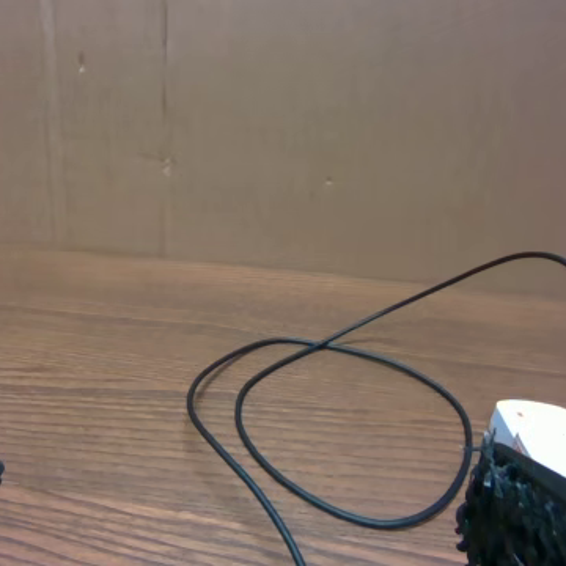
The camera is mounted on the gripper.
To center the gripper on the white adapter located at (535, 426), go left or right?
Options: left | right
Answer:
right
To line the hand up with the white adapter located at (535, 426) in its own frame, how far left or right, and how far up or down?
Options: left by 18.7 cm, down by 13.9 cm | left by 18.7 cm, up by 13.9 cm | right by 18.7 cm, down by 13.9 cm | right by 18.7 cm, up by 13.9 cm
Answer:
right by 18.7 cm, down by 13.9 cm
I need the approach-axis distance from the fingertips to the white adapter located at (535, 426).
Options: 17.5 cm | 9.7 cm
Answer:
17.5 cm
